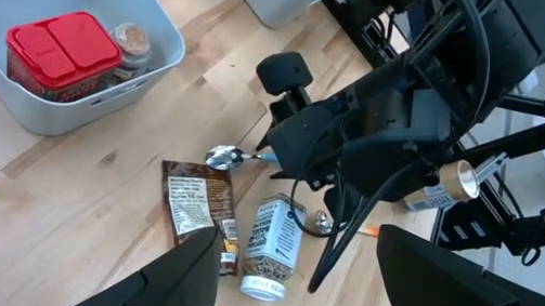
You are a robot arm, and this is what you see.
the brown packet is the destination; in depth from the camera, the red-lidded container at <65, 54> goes farther
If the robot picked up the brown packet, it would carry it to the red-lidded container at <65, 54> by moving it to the left in the frame.
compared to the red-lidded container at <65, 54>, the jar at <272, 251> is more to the right in this shot.
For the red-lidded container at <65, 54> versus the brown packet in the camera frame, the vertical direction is up.
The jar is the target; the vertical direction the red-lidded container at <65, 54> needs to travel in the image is down.
